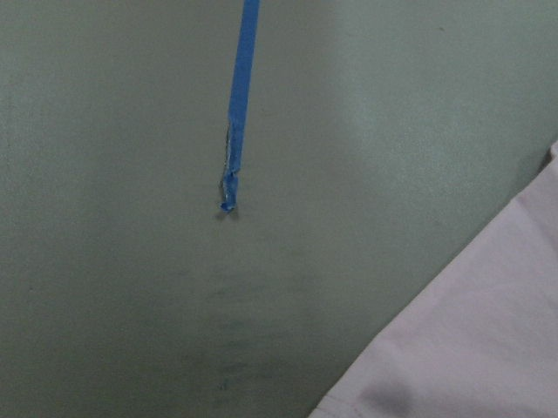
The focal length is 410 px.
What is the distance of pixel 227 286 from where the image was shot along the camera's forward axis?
0.608 feet

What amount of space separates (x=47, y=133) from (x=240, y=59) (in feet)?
0.37

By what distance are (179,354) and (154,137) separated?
4.40 inches

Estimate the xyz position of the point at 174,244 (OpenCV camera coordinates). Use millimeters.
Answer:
(-50, 16, 192)

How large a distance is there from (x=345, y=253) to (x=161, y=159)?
105 mm

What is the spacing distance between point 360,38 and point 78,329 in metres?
0.22

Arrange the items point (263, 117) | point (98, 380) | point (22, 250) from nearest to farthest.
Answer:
point (98, 380) < point (22, 250) < point (263, 117)

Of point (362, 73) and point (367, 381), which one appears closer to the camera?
point (367, 381)

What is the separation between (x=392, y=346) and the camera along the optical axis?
177mm

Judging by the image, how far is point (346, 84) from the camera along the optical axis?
0.772ft

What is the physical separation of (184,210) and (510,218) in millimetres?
164

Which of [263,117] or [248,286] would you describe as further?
[263,117]

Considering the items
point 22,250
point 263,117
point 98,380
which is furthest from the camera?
point 263,117

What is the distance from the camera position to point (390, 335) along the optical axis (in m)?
0.18

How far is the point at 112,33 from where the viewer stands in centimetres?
24.3

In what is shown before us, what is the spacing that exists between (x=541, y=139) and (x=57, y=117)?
0.875 ft

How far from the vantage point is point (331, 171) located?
0.695 ft

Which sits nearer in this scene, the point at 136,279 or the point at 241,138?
the point at 136,279

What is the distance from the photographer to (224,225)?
0.647 ft

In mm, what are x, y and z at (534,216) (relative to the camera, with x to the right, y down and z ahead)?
(129, 3, 205)

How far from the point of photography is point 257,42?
0.804ft

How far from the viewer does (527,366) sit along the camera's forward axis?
0.580 ft

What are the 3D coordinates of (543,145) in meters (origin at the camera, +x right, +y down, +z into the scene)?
(0.147, -0.037, 0.225)
